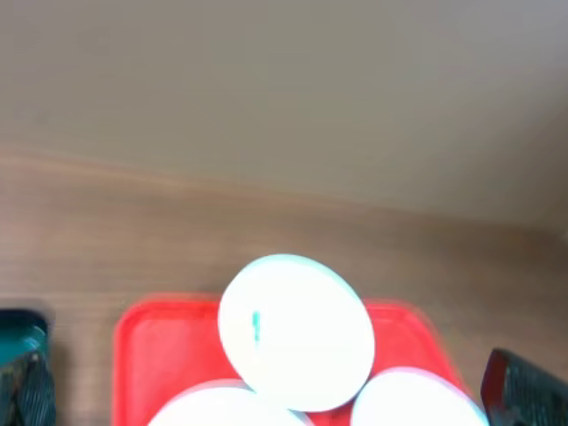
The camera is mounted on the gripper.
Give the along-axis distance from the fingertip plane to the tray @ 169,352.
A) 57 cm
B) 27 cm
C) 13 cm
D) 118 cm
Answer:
B
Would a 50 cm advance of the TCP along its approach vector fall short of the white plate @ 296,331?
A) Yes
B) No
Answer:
B
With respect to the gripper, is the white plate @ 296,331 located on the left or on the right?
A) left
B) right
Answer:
B
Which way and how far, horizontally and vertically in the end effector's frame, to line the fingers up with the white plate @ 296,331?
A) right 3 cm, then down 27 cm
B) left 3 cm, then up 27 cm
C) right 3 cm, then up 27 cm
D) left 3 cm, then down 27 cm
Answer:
A
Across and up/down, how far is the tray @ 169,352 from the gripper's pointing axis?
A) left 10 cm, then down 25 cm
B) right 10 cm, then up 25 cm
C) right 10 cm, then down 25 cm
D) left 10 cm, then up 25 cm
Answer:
A
